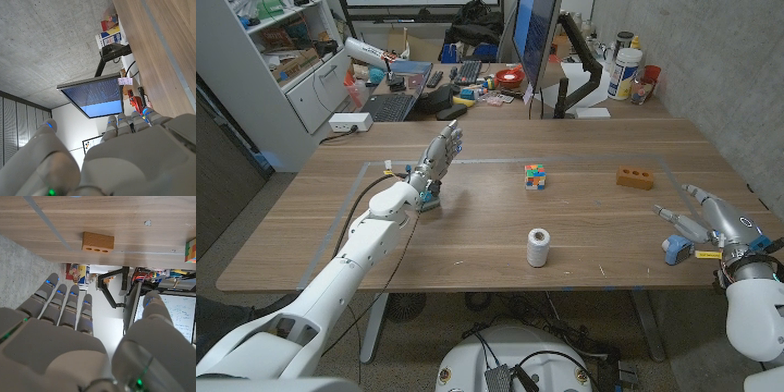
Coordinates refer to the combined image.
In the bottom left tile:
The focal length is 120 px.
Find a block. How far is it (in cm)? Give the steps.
Position in the image: (98, 241)
Opposite edges: (82, 241), (114, 244)
Span in pixels = sqrt((114 - 82)**2 + (244 - 241)**2) = 32 px
Real span ~ 10.1 cm
Distance from the camera = focal length * real span / span in pixels = 120 * 10.1 / 32 = 37.9 cm
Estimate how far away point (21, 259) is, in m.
0.568
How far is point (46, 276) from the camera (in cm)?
81.0
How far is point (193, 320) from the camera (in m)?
2.008
